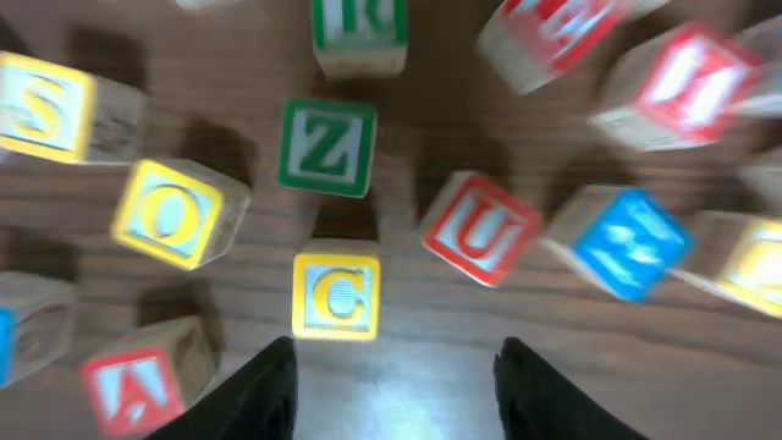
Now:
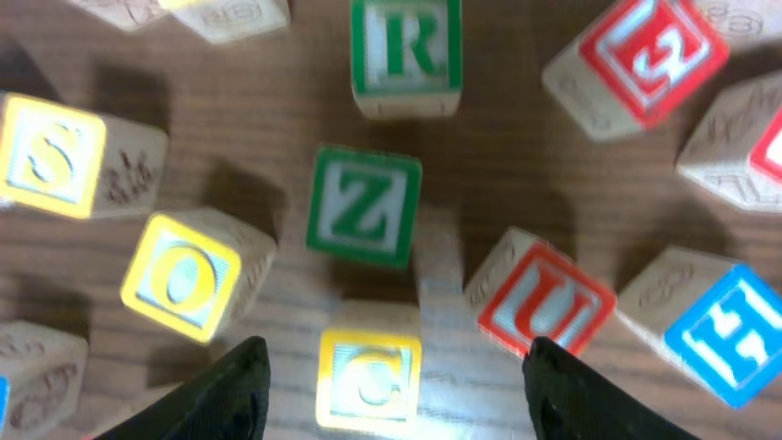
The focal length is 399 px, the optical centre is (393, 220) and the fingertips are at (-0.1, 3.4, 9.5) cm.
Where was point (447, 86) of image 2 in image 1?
[395, 41]
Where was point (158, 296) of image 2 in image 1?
[147, 230]
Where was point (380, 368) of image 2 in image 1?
[345, 285]
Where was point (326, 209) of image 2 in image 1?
[295, 149]
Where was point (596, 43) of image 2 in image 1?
[517, 4]
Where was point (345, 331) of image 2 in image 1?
[315, 255]
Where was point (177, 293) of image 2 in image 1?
[165, 228]
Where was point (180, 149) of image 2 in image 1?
[158, 107]
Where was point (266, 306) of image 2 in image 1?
[244, 246]
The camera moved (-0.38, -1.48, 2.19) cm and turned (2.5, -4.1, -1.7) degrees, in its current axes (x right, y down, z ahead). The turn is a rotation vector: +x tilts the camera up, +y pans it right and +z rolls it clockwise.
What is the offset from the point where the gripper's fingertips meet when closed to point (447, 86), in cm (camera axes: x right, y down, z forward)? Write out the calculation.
In image 1: (395, 41)
Lens distortion: small
Corrected for the turn = (395, 41) rotated by (-2.5, 4.1, 1.7) degrees = (428, 62)
Shift in y = 62 - 86 = -24 px
Pixels from centre = 62 - 220 = -158 px
Depth = (focal length * move down - pixels from centre * move ahead) / shift = (399 * (-1.48) - (-158) * 2.19) / (-24) = (-590.52 - (-346.02)) / (-24) = -244.5 / (-24) = 10.2 cm
Right of the camera = (x - centre x) * depth / focal length = (447 - 393) * 10.2 / 399 = 1.4 cm
Down from the camera = (y - centre y) * depth / focal length = (86 - 220) * 10.2 / 399 = -3.4 cm
Offset = (right, down, depth) - fingertips = (1.4, -3.4, 10.2) - (-0.1, 3.4, 9.5) = (1.5, -6.8, 0.7) cm
Between the fingers? no
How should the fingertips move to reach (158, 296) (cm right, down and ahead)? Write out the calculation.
In image 1: (147, 230)
Lens distortion: small
Corrected for the turn = (147, 230) rotated by (-2.5, 4.1, 1.7) degrees = (184, 240)
Shift in y = 240 - 296 = -56 px
Pixels from centre = 240 - 220 = 20 px
Depth = (focal length * move down - pixels from centre * move ahead) / shift = (399 * (-1.48) - 20 * 2.19) / (-56) = (-590.52 - 43.8) / (-56) = -634.32 / (-56) = 11.3 cm
Right of the camera: about -6.8 cm
Down from the camera: about 2.2 cm
Offset = (right, down, depth) - fingertips = (-6.8, 2.2, 11.3) - (-0.1, 3.4, 9.5) = (-6.7, -1.2, 1.8) cm
Between the fingers? no
